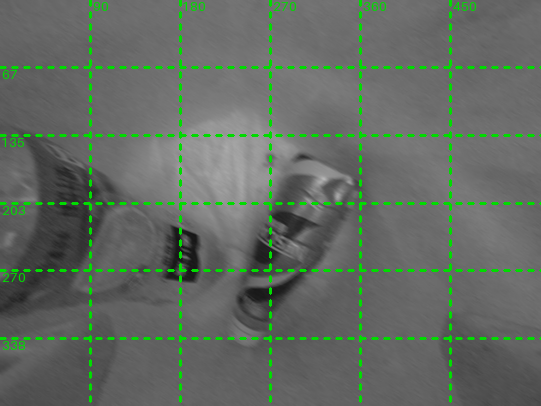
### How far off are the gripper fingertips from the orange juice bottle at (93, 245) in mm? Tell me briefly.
Around 69 mm to the orange juice bottle at (93, 245).

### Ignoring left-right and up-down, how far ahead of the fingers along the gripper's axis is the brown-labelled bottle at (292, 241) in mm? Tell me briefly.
Still 139 mm.

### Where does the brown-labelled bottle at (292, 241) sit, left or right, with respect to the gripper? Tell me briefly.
The brown-labelled bottle at (292, 241)? right.

